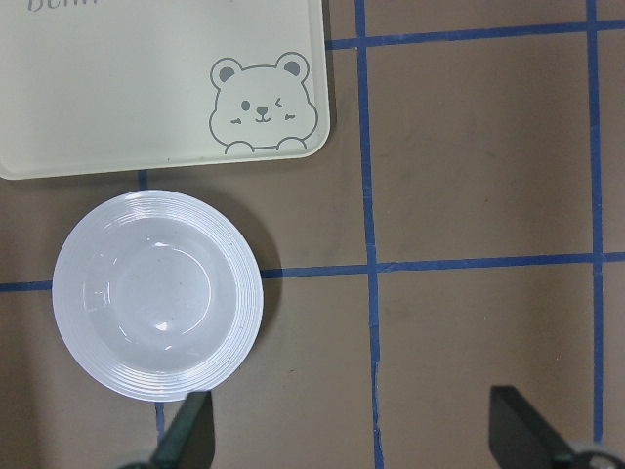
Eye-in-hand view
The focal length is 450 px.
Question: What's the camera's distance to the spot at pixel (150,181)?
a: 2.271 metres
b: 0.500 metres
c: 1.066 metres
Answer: b

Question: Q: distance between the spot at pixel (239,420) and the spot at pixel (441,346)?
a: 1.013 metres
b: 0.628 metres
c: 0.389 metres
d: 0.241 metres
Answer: d

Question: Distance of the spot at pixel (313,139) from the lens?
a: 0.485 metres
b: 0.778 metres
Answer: a

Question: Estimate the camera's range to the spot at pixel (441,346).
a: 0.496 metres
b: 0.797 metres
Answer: a

